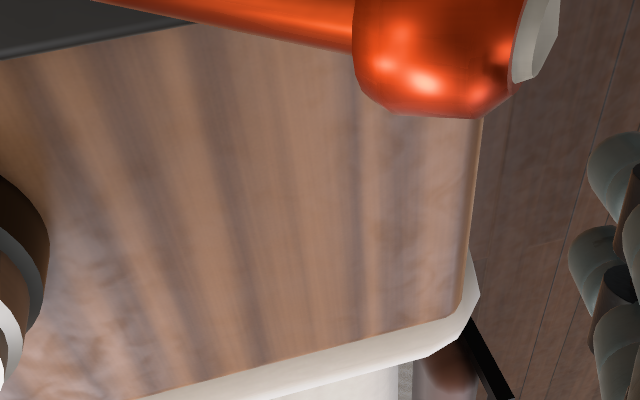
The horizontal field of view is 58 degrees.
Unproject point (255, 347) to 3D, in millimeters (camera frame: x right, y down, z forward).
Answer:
(-51, 117, 458)

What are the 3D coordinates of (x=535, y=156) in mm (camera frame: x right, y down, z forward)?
(571, -115, 1524)

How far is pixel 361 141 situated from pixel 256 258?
0.11 metres

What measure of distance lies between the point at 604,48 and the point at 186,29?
1.32 meters

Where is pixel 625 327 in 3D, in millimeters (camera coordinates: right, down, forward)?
(54, 23, 102)

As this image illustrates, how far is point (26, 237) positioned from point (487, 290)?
1747 mm

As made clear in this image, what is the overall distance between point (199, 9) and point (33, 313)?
0.26 m

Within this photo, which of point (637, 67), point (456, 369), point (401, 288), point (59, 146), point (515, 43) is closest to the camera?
point (515, 43)

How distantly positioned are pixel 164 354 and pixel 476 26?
0.40 m

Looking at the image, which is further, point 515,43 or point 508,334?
point 508,334

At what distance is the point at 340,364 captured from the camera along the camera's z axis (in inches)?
24.28

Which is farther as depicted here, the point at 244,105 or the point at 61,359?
the point at 61,359

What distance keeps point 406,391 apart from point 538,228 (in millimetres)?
829

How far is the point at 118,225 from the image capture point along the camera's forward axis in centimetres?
34.5

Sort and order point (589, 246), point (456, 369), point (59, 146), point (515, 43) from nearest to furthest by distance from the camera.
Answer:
point (515, 43), point (589, 246), point (59, 146), point (456, 369)

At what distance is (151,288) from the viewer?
0.39 m

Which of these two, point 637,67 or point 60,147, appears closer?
point 60,147

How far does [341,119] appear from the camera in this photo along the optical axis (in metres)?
0.33

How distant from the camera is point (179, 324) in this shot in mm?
417

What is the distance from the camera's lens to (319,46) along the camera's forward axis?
0.13 metres

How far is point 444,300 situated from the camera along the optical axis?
1.567 feet

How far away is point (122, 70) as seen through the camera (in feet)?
0.93

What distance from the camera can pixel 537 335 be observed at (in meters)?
2.15
